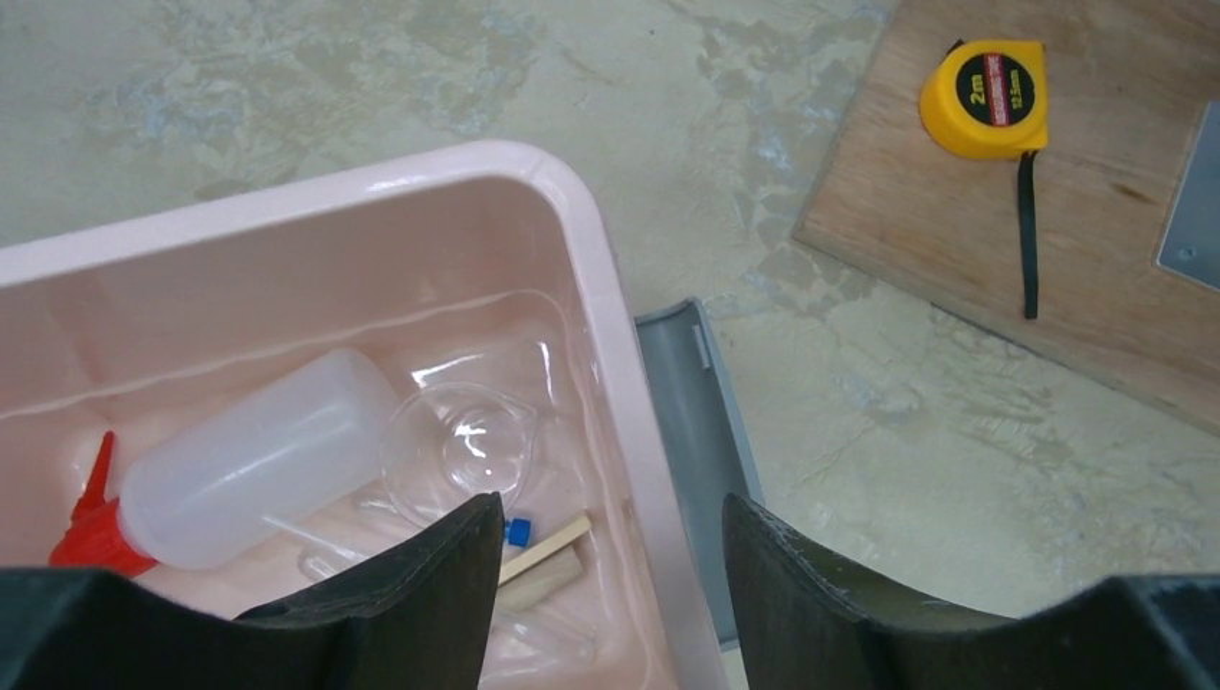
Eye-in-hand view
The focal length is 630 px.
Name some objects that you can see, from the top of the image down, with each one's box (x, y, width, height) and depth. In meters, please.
wooden board: [796, 0, 424, 431], 0.328 m
yellow tape measure: [919, 40, 128, 120], 0.303 m
white plastic bottle: [50, 349, 349, 227], 0.259 m
clear plastic cup: [381, 382, 156, 146], 0.305 m
wooden stick: [498, 512, 93, 73], 0.294 m
wooden stick: [495, 545, 89, 66], 0.298 m

